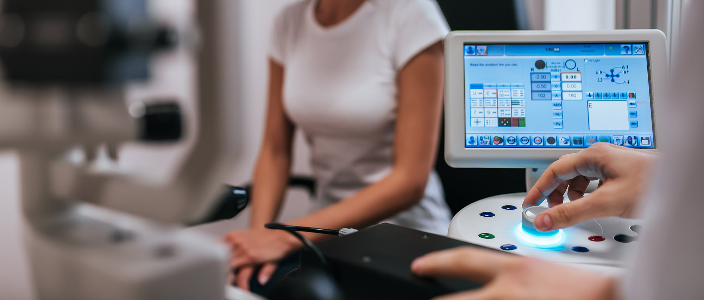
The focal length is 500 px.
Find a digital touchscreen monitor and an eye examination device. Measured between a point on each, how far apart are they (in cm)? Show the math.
Digital touchscreen monitor: at (557, 95), depth ≈ 59.7 cm
Eye examination device: at (548, 127), depth ≈ 59.8 cm
Offset across the image ≈ 3.9 cm
Depth offset = 59.8 − 59.7 = 0.1 cm
Distance = √(offset across the image² + depth offset²) = √(3.9² + 0.1²) = 3.9 cm
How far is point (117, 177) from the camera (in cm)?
25.6
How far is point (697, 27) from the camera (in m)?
0.257
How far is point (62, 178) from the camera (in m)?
0.259
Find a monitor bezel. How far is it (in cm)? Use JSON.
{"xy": [529, 38], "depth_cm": 59.7}
